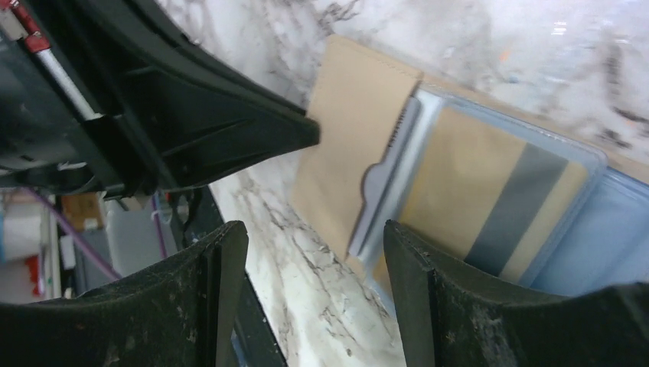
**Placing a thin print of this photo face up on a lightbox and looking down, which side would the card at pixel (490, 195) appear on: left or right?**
right

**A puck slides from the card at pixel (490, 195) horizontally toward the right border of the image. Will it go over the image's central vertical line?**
no

